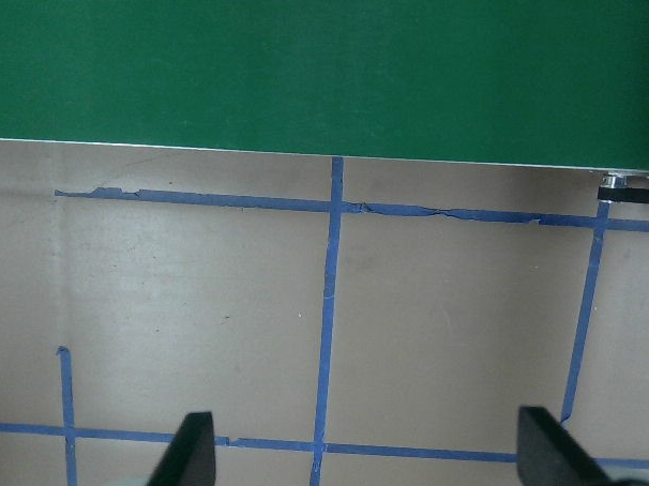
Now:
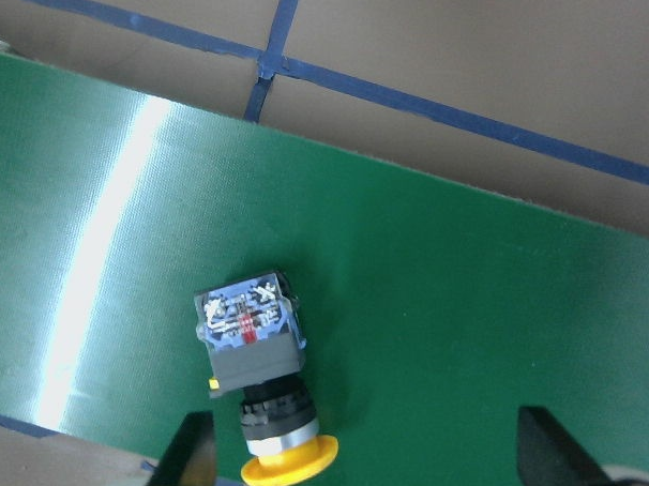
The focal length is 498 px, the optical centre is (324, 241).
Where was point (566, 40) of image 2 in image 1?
out of view
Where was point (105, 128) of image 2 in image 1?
out of view
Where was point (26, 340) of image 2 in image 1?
out of view
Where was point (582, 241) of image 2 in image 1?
out of view
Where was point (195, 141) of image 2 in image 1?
out of view
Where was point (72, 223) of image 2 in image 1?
out of view
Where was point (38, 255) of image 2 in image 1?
out of view
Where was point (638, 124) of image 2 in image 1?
out of view
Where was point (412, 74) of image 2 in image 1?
out of view
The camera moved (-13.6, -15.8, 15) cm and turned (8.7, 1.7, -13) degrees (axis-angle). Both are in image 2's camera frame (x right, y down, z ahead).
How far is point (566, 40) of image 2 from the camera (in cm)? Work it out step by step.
In image 1: out of view, so can't triangulate
Estimated depth: about 27.4 cm
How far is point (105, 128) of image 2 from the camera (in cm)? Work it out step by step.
In image 1: out of view, so can't triangulate
Estimated depth: about 20.9 cm
